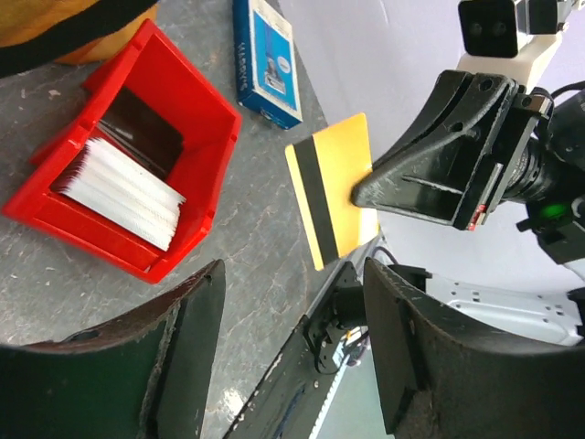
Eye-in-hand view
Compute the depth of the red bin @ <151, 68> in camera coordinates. Close to 32.5 cm.
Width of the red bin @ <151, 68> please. That'd be about 12.0 cm.
